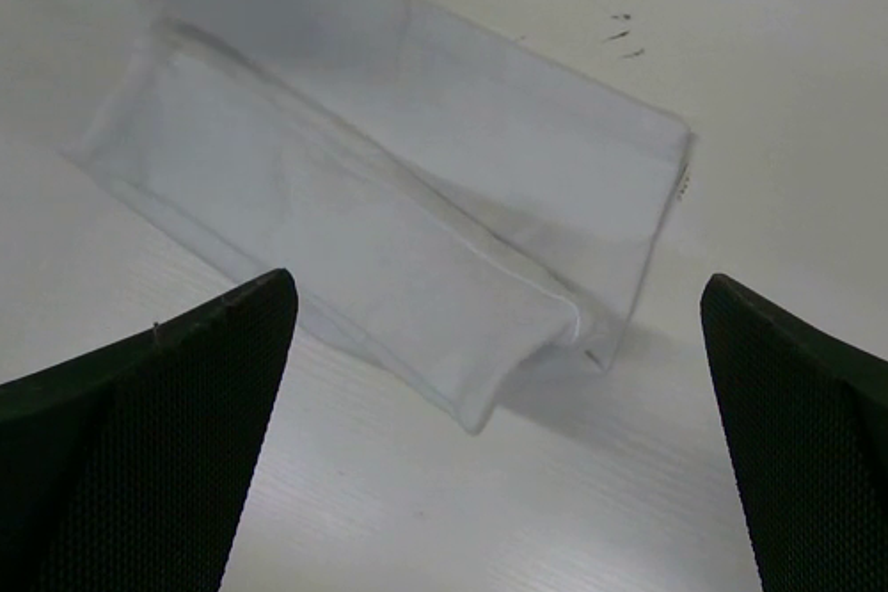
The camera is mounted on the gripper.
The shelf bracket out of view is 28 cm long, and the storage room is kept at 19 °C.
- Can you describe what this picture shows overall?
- A folded piece of thin, pale material, possibly cloth, lies on a whitish surface with a few small dark marks. Two dark, textured gripper fingers reach in from the lower left and lower right.
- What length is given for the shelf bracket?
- 28 cm
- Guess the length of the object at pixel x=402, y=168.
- 12.5 inches
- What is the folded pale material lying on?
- A whitish flat surface
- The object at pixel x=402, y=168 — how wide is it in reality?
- 7.5 inches
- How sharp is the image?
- It is rather soft and slightly blurry, with little fine detail in the pale areas.
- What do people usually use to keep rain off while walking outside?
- An umbrella
